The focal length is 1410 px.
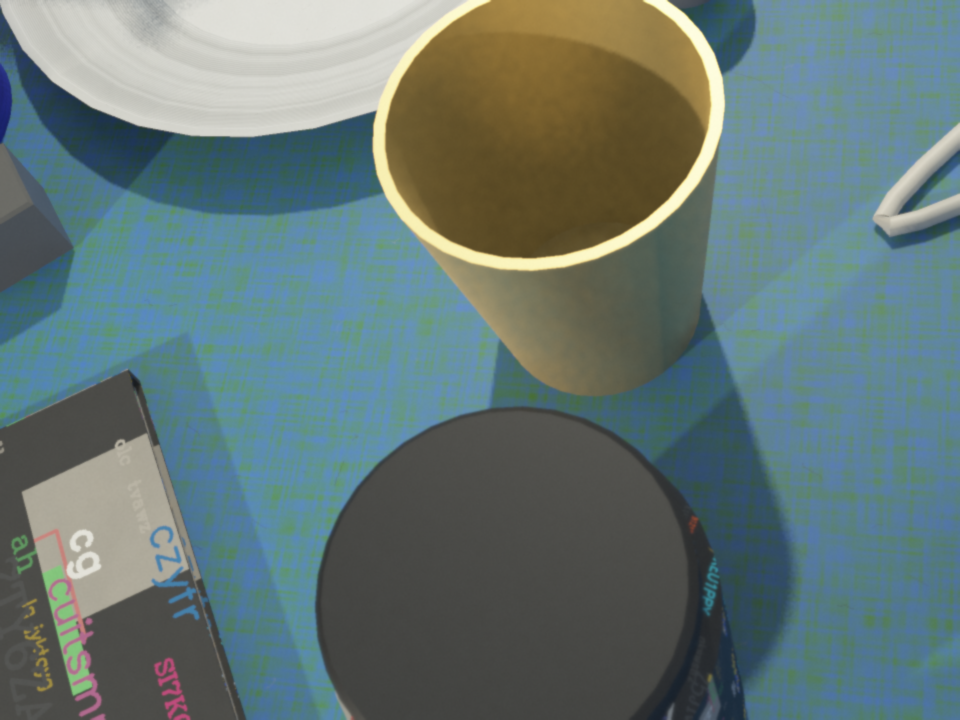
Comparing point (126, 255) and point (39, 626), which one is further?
point (126, 255)

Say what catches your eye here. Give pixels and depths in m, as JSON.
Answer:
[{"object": "cup", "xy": [562, 177], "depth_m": 0.446}]

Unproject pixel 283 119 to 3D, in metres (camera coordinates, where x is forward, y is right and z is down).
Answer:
(0.490, -0.068, -0.084)

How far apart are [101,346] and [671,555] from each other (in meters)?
0.273

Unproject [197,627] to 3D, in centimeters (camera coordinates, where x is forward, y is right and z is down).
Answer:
(42.6, -8.5, 8.1)

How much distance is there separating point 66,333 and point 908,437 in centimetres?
28.6

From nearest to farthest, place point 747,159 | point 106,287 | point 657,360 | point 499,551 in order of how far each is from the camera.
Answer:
point 499,551 < point 657,360 < point 747,159 < point 106,287

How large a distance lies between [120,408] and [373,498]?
0.622 ft

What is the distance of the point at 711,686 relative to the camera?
29.4 centimetres

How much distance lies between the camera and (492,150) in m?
0.424

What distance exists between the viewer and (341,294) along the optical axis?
48.0 centimetres

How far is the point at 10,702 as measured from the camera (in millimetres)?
428

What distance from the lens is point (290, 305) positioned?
482 mm

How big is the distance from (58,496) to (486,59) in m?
0.197

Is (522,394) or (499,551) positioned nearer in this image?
(499,551)

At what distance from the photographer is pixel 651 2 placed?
373 mm

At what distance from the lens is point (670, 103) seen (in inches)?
15.64

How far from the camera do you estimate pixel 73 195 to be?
0.524 metres
